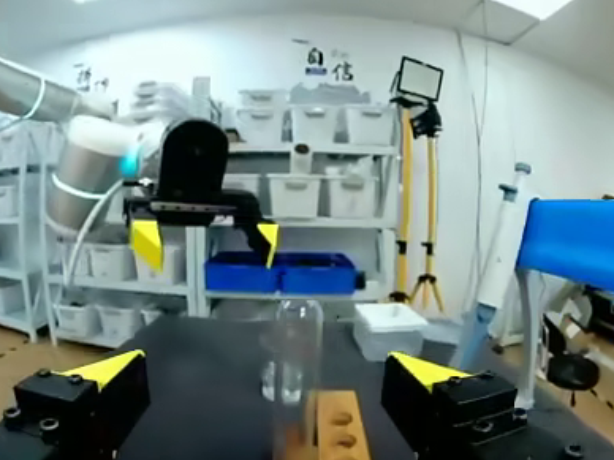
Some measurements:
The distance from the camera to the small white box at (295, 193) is 1.8 metres.
